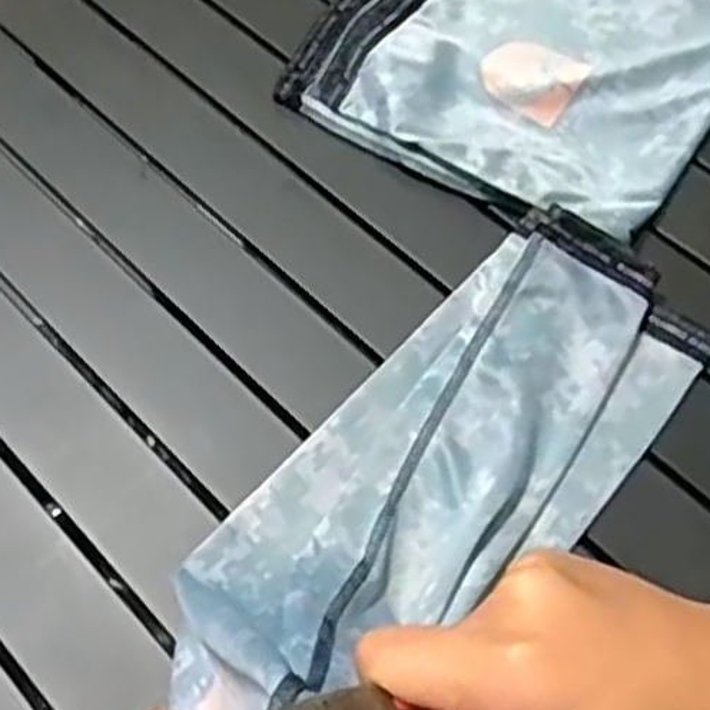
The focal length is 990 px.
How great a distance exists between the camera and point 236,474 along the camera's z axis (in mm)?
502

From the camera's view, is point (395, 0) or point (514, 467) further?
point (395, 0)

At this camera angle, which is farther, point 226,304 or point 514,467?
point 226,304

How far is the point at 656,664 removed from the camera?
26.8 cm

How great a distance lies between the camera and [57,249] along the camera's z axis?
0.557 metres

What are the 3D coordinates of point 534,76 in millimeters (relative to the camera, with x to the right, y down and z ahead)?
(114, -178, 630)

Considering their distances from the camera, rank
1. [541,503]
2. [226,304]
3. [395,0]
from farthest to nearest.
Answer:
[395,0] → [226,304] → [541,503]

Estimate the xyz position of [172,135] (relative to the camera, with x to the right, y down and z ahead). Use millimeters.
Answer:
(-112, -135, 596)

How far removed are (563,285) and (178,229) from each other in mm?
220

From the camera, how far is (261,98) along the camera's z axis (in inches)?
24.76

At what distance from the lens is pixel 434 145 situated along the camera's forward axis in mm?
580

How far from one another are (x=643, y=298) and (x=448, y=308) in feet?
0.336

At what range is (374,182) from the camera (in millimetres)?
607

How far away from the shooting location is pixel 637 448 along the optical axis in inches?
19.95

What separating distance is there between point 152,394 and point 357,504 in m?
0.125

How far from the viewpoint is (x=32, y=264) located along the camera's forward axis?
1.815 feet

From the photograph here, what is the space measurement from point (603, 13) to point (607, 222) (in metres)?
0.195

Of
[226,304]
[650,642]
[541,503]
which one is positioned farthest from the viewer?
[226,304]

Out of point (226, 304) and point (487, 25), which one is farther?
point (487, 25)

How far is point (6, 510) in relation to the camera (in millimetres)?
484

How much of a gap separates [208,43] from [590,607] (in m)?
0.499

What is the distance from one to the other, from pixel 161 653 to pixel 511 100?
0.388 m

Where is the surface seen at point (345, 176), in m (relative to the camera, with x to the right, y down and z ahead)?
(-0.006, -0.111, 0.611)
